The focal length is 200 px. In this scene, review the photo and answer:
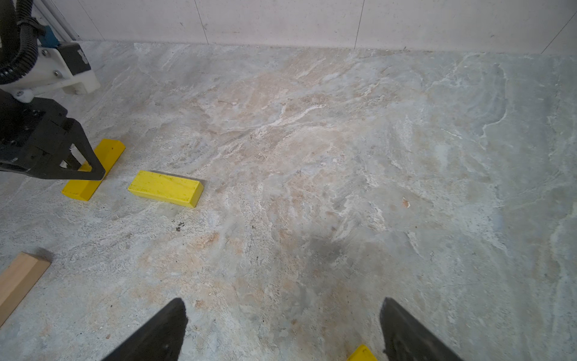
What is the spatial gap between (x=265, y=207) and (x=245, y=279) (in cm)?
7.7

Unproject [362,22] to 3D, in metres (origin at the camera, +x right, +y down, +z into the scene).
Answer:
(0.152, -0.286, 0.368)

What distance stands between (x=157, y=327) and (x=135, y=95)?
0.44 metres

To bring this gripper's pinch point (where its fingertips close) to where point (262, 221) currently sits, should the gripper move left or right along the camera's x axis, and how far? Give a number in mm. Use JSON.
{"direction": "left", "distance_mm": 20}

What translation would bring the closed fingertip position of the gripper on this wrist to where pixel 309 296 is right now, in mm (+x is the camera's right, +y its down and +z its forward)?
(28, 42, 97)

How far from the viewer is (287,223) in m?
0.23

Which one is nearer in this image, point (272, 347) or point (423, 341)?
point (423, 341)

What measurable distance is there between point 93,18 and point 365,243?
747mm

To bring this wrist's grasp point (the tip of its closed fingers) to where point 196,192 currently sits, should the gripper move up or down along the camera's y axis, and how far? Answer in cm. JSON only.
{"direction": "up", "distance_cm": 4.9}

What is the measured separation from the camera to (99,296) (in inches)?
8.26

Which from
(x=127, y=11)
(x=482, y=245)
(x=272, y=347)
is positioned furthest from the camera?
(x=127, y=11)

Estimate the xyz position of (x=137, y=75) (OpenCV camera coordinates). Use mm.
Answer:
(-291, -223, 416)

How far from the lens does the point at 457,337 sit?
16.7 cm

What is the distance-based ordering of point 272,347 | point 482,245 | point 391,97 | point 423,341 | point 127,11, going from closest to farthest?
point 423,341
point 272,347
point 482,245
point 391,97
point 127,11

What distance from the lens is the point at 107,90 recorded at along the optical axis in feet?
1.31

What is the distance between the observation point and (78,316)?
202 millimetres

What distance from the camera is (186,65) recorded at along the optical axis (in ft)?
1.37

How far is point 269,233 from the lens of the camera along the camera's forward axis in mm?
225

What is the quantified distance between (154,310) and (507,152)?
433mm

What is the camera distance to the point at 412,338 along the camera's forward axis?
7.0 centimetres

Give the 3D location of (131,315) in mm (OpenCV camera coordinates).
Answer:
(-145, 113, 198)

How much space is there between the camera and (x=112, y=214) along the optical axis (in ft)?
0.84

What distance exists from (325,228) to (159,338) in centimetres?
17.6

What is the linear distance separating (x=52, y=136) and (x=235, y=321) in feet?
0.82

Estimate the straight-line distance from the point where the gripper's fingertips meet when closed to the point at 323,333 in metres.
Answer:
0.11

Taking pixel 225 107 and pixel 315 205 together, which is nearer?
pixel 315 205

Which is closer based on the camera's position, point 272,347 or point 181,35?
point 272,347
